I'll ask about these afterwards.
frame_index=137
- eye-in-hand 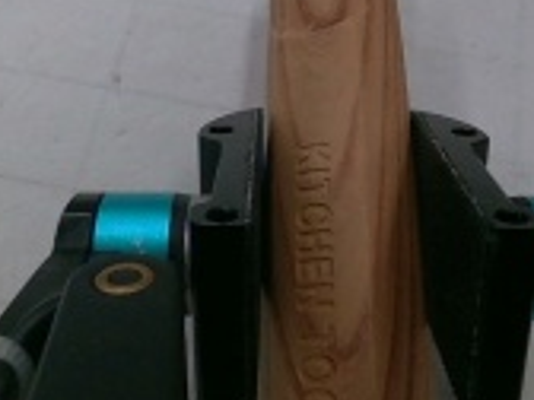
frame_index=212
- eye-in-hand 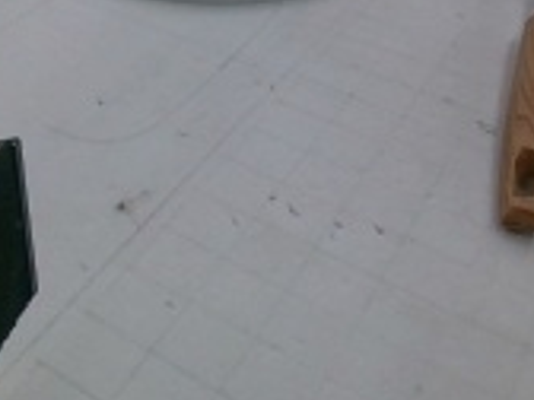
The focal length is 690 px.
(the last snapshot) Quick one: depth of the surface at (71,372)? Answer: about 20.1 centimetres
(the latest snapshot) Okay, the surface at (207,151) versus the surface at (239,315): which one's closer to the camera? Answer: the surface at (239,315)
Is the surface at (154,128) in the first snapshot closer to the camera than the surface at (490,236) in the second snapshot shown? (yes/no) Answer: yes
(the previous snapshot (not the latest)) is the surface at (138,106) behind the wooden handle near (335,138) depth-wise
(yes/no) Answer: yes
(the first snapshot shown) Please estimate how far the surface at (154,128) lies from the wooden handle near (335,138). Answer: about 4.4 centimetres
